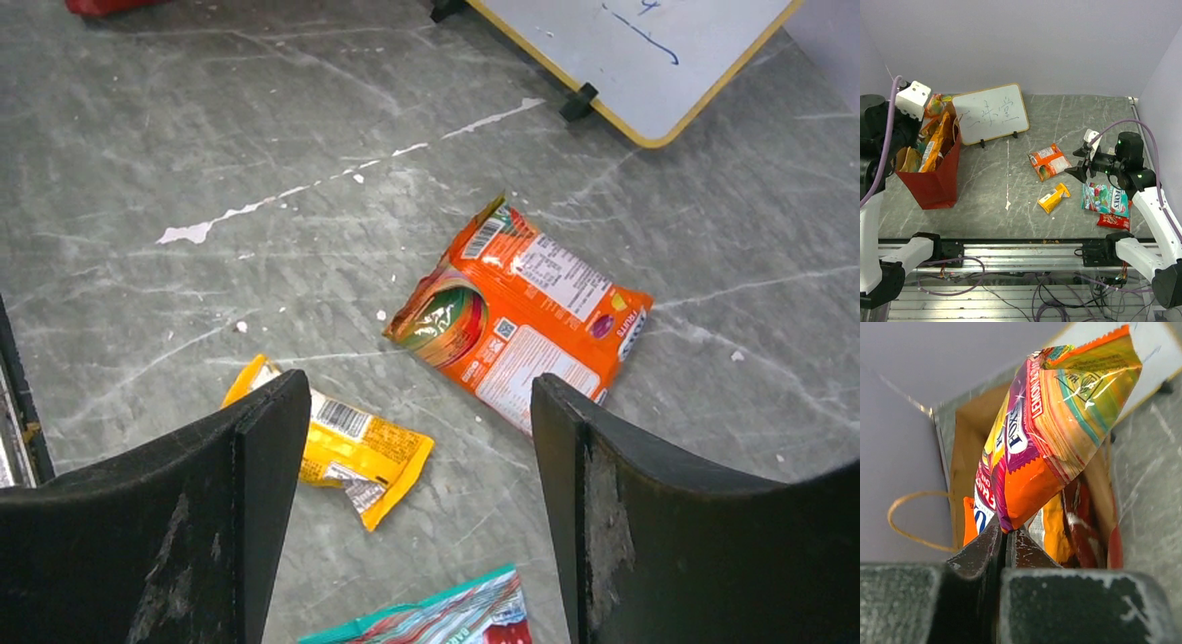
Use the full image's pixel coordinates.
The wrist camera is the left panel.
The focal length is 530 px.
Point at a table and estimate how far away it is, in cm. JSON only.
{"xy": [419, 397], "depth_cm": 35.8}
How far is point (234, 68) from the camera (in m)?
0.426
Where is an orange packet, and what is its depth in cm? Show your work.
Pixel: (523, 315)
Endpoints: (438, 262), (612, 383)
Size in pixels = √((612 − 438)² + (383 − 262)²) = 212 px
Real size ≈ 14.1 cm
Depth = focal length × real size ÷ size in pixels = 530 × 14.1 ÷ 212 = 35.2 cm
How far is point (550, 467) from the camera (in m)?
0.127
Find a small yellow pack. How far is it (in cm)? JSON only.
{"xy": [343, 443], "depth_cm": 32.1}
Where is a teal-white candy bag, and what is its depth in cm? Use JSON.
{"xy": [430, 625], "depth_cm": 29.9}
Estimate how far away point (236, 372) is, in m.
0.349
